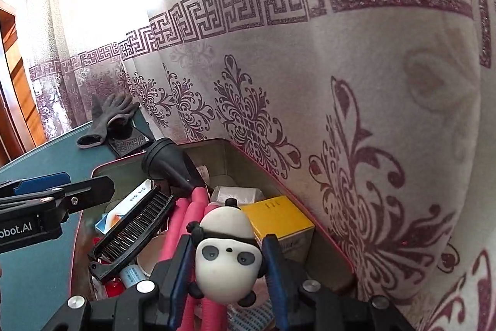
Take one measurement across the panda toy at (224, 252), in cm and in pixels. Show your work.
True size ~ 2.9 cm
Opposite edges: (195, 253), (261, 252)
Size in the image = sqrt((261 - 195)**2 + (253 - 252)**2) = 66 px
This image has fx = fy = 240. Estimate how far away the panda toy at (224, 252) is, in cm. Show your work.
Depth = focal length * true size / size in the image = 240 * 2.9 / 66 = 10.5 cm
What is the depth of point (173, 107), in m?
0.405
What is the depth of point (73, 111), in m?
0.645
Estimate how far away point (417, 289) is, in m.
0.059
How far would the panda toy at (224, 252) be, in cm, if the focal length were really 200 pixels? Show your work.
Depth = focal length * true size / size in the image = 200 * 2.9 / 66 = 8.8 cm
